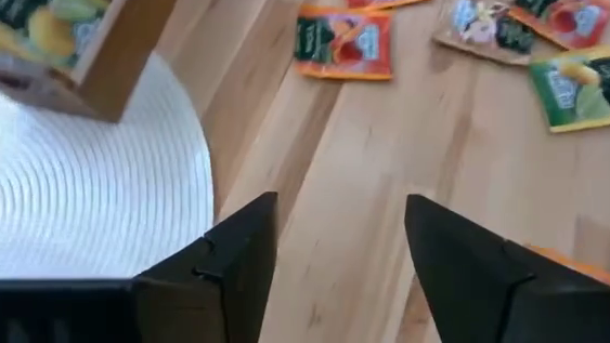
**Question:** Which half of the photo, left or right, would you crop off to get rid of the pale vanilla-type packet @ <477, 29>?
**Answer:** Right

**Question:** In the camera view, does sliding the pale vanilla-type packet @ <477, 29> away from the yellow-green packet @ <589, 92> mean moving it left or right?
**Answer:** Left

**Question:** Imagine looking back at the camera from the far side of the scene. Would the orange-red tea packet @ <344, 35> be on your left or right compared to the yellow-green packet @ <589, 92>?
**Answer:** Right

